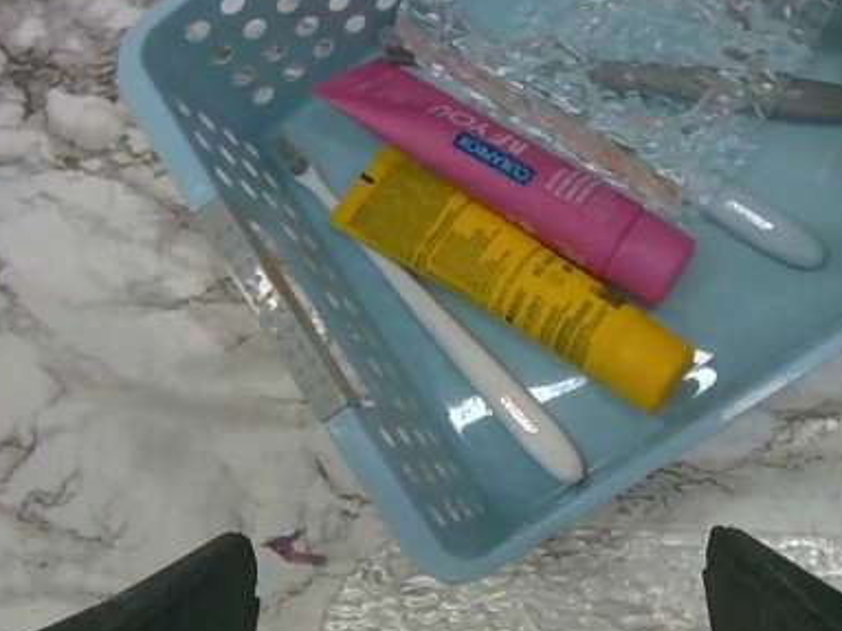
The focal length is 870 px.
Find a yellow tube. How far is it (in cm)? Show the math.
Position in the image: (401, 212)
Endpoints: (494, 316), (541, 244)
Size in pixels = sqrt((541 - 494)**2 + (316 - 244)**2) = 86 px
Actual size ~ 3.1 cm
Depth = focal length * actual size / size in pixels = 870 * 3.1 / 86 = 31.4 cm
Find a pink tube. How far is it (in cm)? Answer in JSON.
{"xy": [561, 203], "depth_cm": 30.2}
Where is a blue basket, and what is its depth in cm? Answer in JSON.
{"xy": [289, 9], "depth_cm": 29.8}
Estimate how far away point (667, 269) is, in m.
0.298
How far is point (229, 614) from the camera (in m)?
0.134
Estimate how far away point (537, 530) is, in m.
0.249
